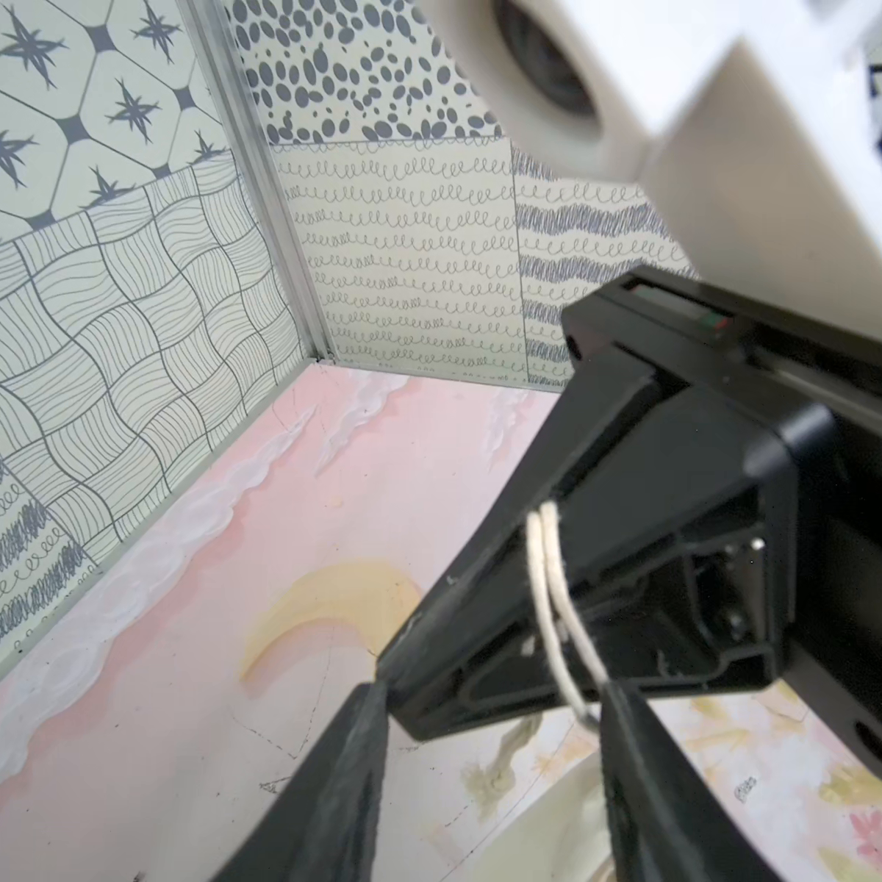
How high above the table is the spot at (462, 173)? 22 centimeters.
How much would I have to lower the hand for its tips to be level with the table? 28 centimeters.
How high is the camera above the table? 38 centimeters.
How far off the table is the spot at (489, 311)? 6 centimeters.
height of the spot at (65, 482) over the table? 8 centimeters.
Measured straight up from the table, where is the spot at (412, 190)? 21 centimeters.
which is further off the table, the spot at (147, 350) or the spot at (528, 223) The spot at (528, 223).
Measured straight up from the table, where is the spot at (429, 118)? 28 centimeters.
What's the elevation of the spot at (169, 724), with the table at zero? 0 centimeters.
